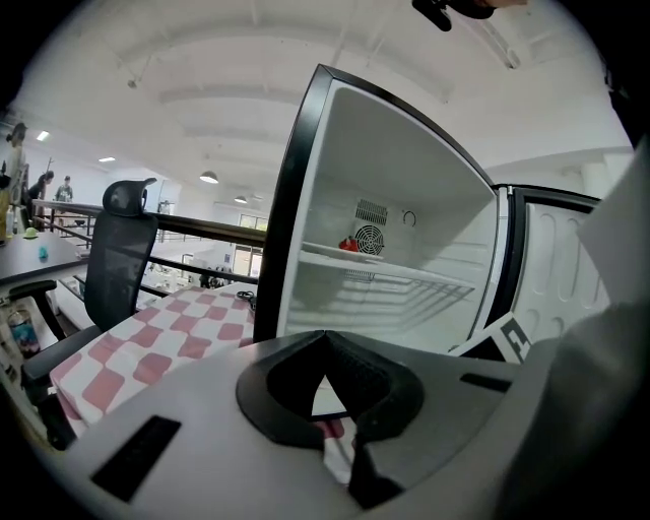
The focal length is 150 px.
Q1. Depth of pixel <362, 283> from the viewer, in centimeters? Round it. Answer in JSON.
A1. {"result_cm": 37}

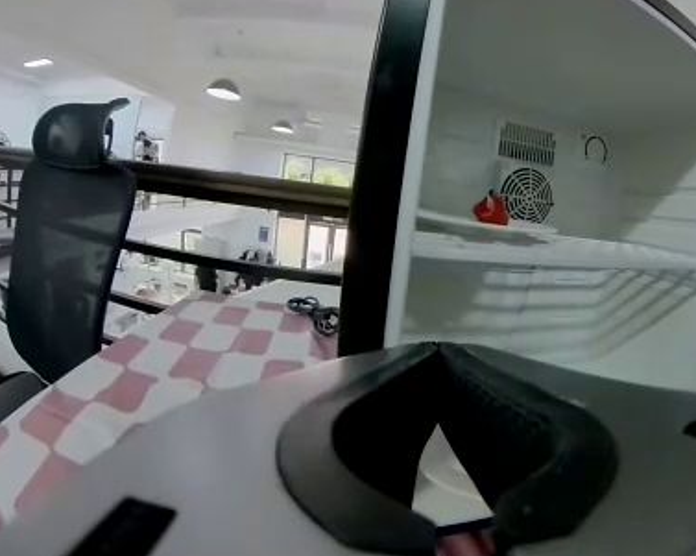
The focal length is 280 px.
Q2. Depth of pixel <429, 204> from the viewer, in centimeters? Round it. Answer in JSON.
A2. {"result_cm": 29}

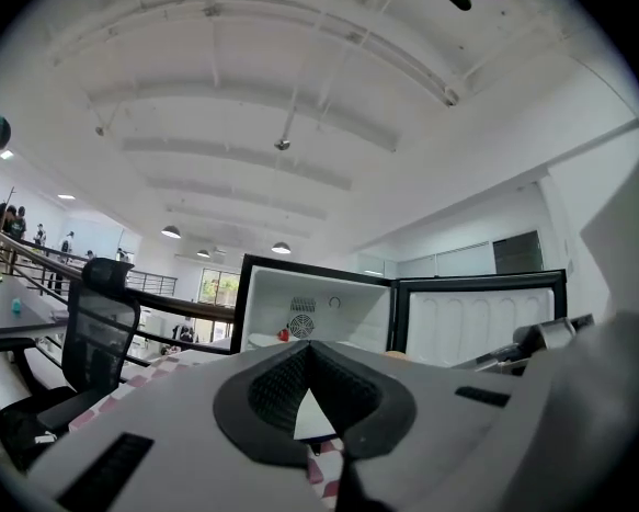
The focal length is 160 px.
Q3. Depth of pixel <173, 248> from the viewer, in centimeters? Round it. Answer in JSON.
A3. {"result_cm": 426}

